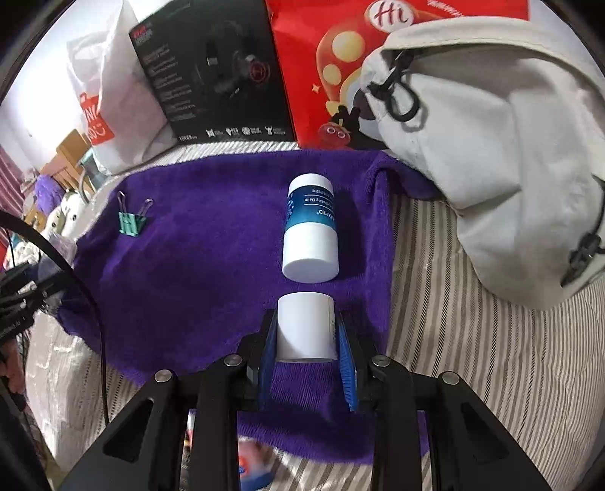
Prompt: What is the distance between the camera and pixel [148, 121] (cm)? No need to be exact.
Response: 25 cm

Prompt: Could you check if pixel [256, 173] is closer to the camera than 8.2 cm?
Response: No

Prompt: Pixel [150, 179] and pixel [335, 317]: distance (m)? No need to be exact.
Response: 0.27 m

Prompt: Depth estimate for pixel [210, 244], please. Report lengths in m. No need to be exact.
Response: 0.19 m

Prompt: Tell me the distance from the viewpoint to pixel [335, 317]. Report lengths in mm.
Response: 116 mm

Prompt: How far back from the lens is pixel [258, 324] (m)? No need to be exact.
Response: 0.15 m

